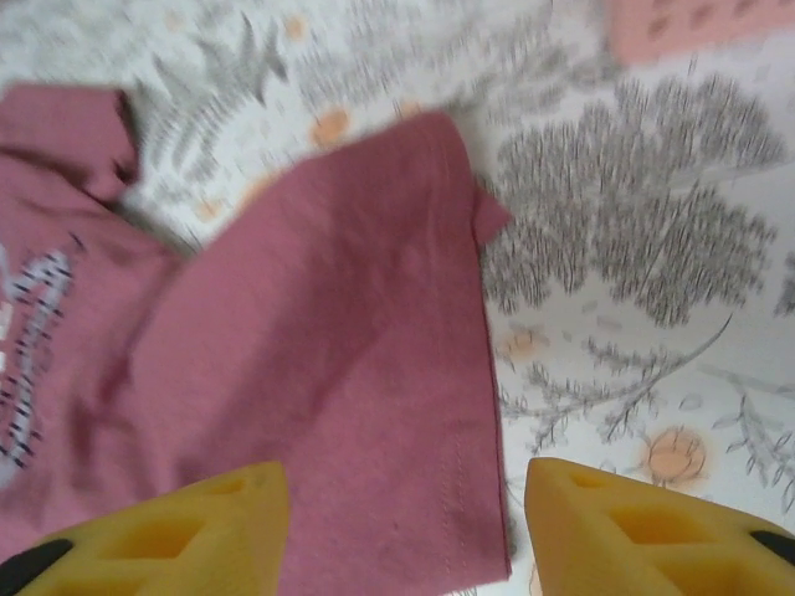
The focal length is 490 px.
In a selfie-style mirrored version of this photo, is the pink basket located at (650, 30) on the right side?
no
Which side edge of the frame is the pink basket located at (650, 30) closest to: right or left?
right
